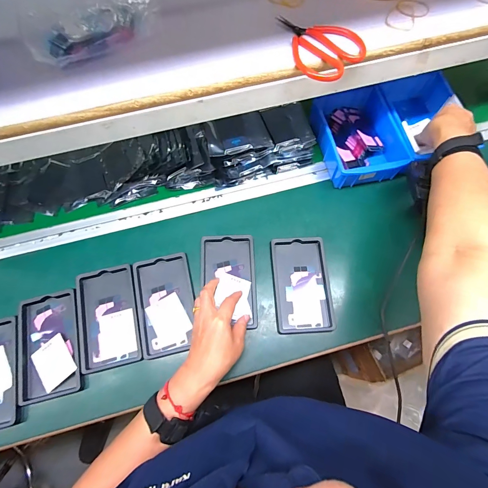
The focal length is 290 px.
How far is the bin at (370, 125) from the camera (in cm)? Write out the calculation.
Edge pixels: (346, 91), (377, 181)
Physical span across the view ≈ 18.8 cm
Span in the image = sqrt((377 - 346)^2 + (181 - 91)^2) = 95 px
Distance = focal length * physical span / span in the image = 290 * 18.8 / 95 = 57.4 cm
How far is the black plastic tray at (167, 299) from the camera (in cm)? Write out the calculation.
Edge pixels: (160, 257), (172, 353)
Physical span across the view ≈ 16.2 cm
Span in the image = sqrt((172 - 160)^2 + (353 - 257)^2) = 97 px
Distance = focal length * physical span / span in the image = 290 * 16.2 / 97 = 48.4 cm
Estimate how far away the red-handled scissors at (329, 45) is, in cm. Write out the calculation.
Edge pixels: (276, 17), (365, 57)
Physical span across the view ≈ 12.5 cm
Span in the image = sqrt((365 - 276)^2 + (57 - 17)^2) = 98 px
Distance = focal length * physical span / span in the image = 290 * 12.5 / 98 = 37.0 cm
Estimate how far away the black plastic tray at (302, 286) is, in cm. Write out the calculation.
Edge pixels: (297, 238), (306, 333)
Physical span across the view ≈ 16.3 cm
Span in the image = sqrt((306 - 297)^2 + (333 - 238)^2) = 95 px
Distance = focal length * physical span / span in the image = 290 * 16.3 / 95 = 49.8 cm
